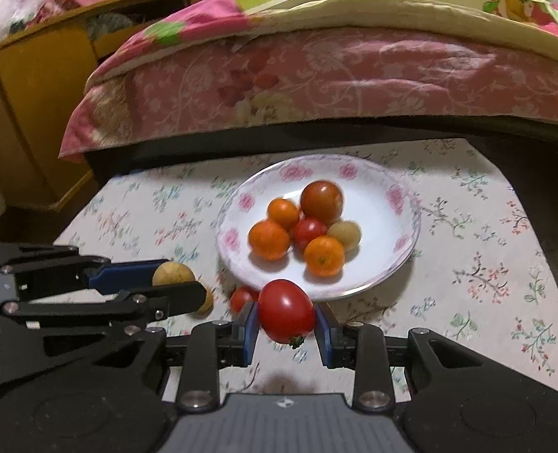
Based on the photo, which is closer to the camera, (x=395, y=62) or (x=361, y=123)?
(x=395, y=62)

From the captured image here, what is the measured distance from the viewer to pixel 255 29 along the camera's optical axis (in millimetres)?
303

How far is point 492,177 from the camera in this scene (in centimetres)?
30.0

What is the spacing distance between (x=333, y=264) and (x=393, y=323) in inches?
2.61

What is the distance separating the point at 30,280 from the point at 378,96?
1.165 feet

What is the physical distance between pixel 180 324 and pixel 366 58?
1.091ft

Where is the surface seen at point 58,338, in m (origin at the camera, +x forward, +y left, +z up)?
(0.079, 0.076, -0.038)

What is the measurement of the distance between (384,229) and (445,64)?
20.9cm

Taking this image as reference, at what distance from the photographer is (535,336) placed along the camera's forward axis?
165mm

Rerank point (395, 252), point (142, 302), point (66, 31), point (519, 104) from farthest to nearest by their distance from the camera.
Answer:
point (66, 31) > point (519, 104) > point (395, 252) > point (142, 302)

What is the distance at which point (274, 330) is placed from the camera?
133 mm

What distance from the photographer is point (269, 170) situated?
0.326 metres

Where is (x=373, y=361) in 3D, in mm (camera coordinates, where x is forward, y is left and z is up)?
(73, -25, -36)

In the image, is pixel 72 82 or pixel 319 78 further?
pixel 72 82

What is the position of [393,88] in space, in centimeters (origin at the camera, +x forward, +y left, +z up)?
(29.9, -12.7, 15.5)

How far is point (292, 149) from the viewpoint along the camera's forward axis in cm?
38.2

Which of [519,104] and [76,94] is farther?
[76,94]

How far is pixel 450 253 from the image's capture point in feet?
0.803

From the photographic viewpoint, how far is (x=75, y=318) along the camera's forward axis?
94 millimetres

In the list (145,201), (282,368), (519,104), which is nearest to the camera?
(282,368)

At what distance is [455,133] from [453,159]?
0.109 feet

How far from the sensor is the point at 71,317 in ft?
0.308

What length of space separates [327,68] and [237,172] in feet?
0.572
